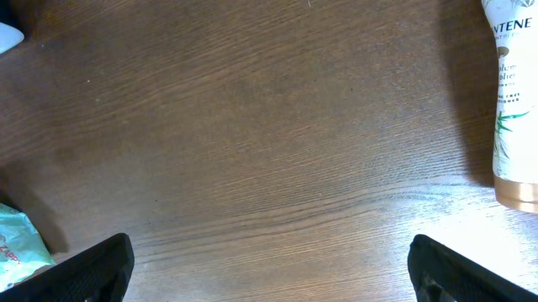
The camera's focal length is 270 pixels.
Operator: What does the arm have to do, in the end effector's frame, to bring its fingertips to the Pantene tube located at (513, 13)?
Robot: right by 16.9cm, up by 7.9cm, forward by 13.9cm
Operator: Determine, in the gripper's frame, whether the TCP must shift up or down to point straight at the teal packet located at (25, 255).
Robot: down
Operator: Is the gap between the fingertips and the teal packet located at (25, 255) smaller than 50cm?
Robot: yes
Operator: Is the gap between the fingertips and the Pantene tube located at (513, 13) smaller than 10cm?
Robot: no
